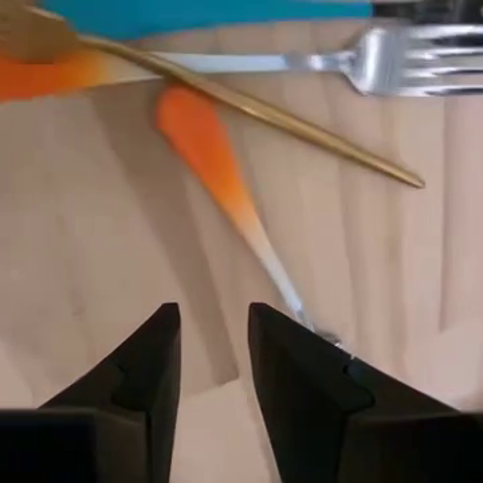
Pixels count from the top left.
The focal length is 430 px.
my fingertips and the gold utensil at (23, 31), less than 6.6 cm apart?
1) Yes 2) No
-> 2
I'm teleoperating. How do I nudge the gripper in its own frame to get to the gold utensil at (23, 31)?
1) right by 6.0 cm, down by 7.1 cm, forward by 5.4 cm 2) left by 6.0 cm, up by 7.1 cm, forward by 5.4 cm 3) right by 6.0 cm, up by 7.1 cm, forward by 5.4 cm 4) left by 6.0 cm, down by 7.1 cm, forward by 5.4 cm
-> 2
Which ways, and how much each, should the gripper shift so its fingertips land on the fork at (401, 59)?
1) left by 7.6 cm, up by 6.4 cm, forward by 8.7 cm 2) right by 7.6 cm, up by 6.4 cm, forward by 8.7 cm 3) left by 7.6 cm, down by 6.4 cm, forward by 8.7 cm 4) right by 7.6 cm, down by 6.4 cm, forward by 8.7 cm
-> 2
